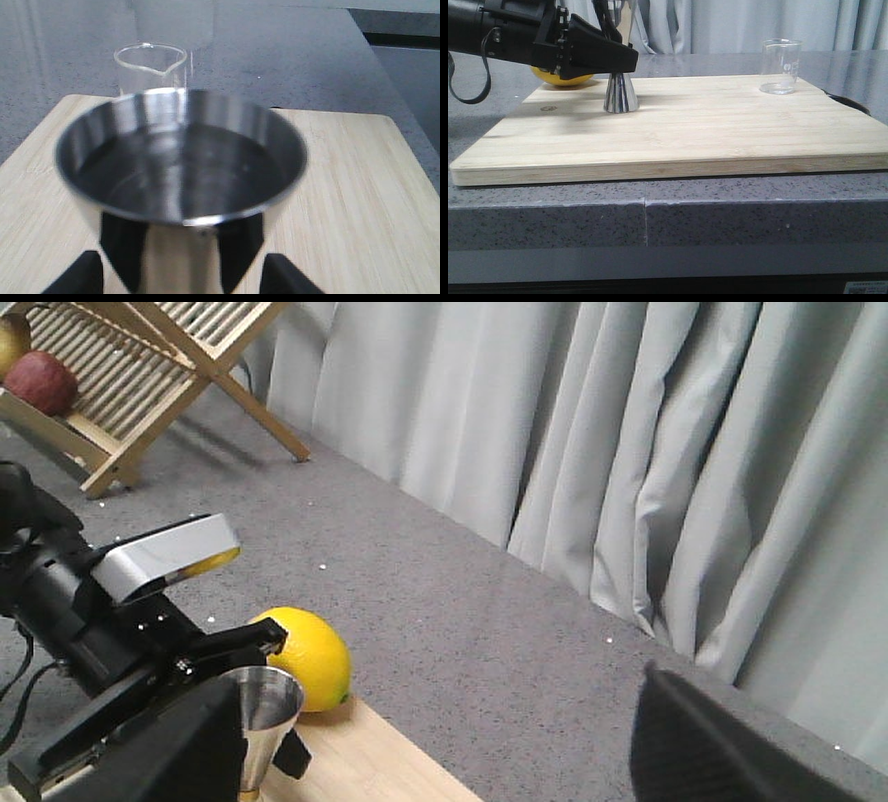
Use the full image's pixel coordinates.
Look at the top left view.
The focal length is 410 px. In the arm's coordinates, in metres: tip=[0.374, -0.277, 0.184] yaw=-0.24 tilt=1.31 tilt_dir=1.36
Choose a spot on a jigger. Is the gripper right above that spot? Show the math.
Jigger: pixel (179, 198)
Spot straight below the gripper: (183, 280)
Gap right in the picture ≈ 0.001 m
Gap up in the picture ≈ -0.006 m (measured in the arm's xy plane; from this camera angle, the point appears above the landing spot)
Picture right, in the arm's axes = (cos(yaw), sin(yaw)) = (cos(-0.24), sin(-0.24)) = (0.971, -0.238)
Picture up, in the arm's axes = (-sin(yaw), cos(yaw)) = (0.238, 0.971)
Move = gap right × picture right + gap up × picture up = 0.001 × (0.971, -0.238) + (-0.006) × (0.238, 0.971) = (0.000, -0.006) m
New position = tip + move = (0.374, -0.277) + (0.000, -0.006) = (0.374, -0.283) m
Distance to move = √(0.000² + (-0.006)²) = 0.006 m
Lined up (within 0.02 m)? 0.006 < 0.02, so yes
